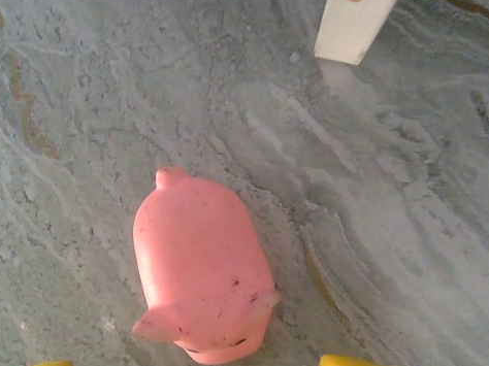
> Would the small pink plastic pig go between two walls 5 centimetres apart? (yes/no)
Yes
